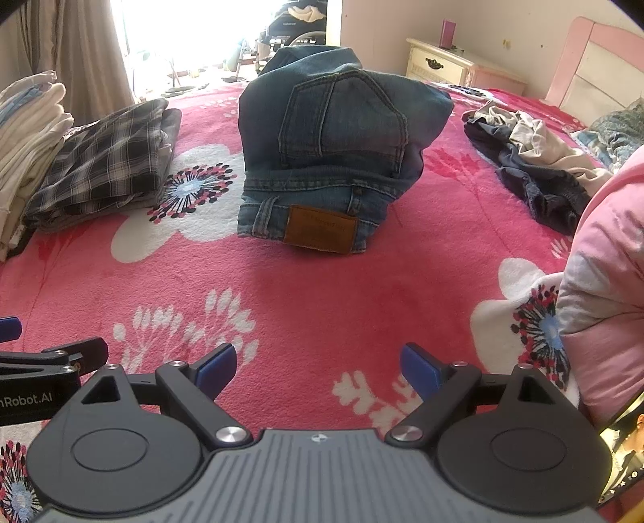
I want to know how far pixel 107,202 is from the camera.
0.308 m.
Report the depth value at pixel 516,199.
0.391 m.
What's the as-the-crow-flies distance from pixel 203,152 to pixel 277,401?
0.401 m.
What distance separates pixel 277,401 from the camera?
0.206 m.
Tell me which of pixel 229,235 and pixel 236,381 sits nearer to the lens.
Pixel 236,381.
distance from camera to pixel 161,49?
1.415 m.
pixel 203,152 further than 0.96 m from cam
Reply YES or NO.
NO.
